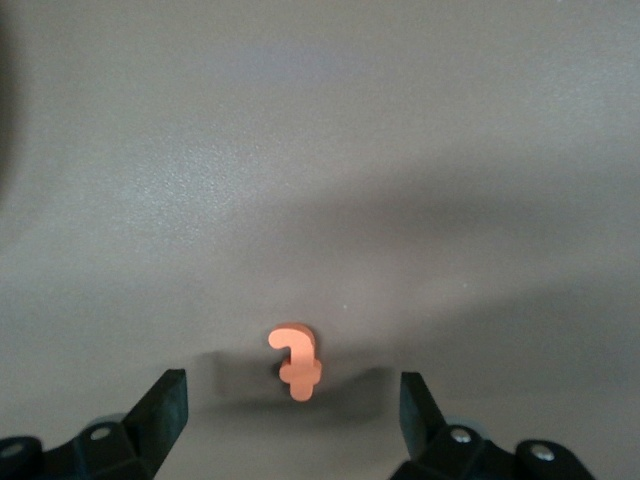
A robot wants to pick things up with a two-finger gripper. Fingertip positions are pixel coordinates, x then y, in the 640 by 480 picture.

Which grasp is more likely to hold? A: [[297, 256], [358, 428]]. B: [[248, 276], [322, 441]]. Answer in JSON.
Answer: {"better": "B", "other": "slips"}

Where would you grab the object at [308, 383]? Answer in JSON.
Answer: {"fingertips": [[254, 364], [344, 348]]}

